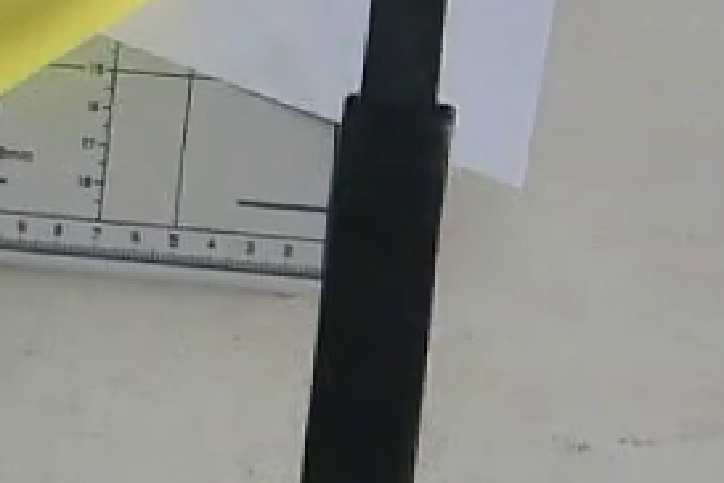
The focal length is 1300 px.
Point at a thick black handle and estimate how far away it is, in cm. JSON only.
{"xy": [393, 147], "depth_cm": 22.1}
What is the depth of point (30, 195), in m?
0.34
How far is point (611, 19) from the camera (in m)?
0.37
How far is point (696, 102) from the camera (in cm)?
36.9
